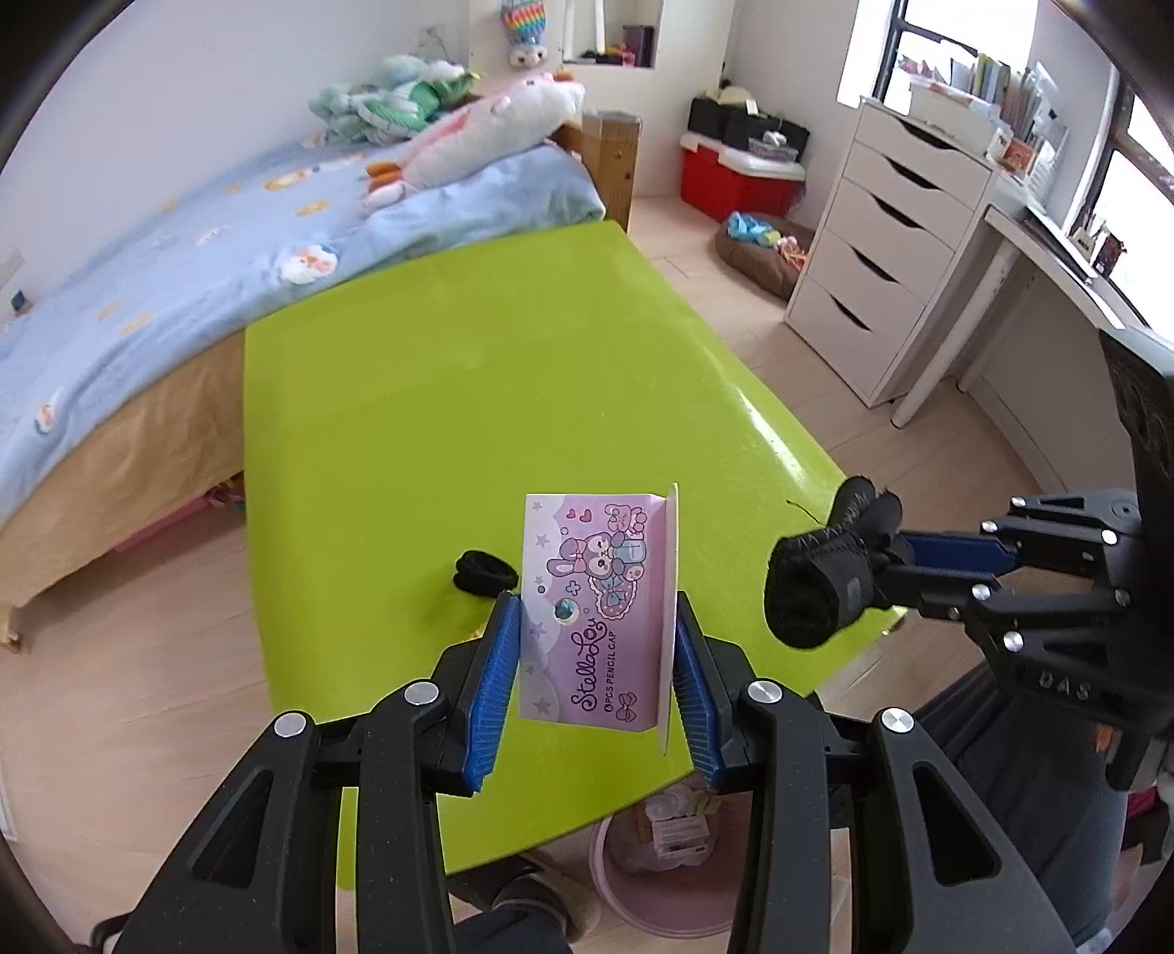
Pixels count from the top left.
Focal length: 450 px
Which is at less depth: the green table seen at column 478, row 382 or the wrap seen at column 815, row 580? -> The wrap.
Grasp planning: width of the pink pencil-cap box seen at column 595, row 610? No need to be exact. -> About 38 mm.
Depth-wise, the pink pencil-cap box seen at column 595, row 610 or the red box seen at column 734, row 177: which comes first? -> The pink pencil-cap box.
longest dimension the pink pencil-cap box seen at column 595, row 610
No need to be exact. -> About 60 mm.
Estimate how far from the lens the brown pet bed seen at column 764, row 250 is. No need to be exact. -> About 1156 mm.
